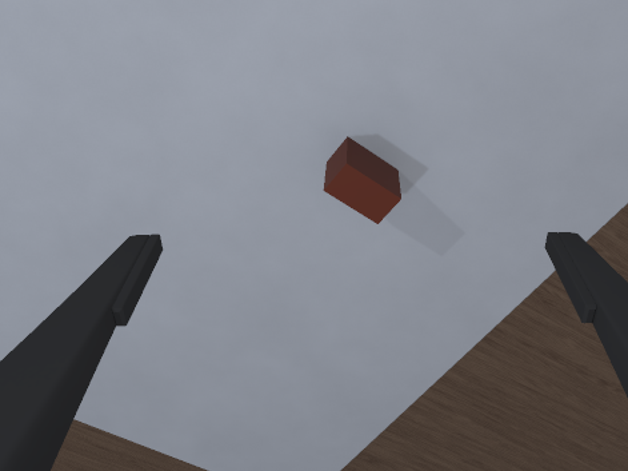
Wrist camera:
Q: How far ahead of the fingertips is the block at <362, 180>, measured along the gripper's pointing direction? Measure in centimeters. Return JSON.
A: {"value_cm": 14.3}
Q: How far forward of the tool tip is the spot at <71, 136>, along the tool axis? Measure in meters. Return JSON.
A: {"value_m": 0.174}
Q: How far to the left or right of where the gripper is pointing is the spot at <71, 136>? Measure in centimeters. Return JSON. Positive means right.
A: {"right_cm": -14.8}
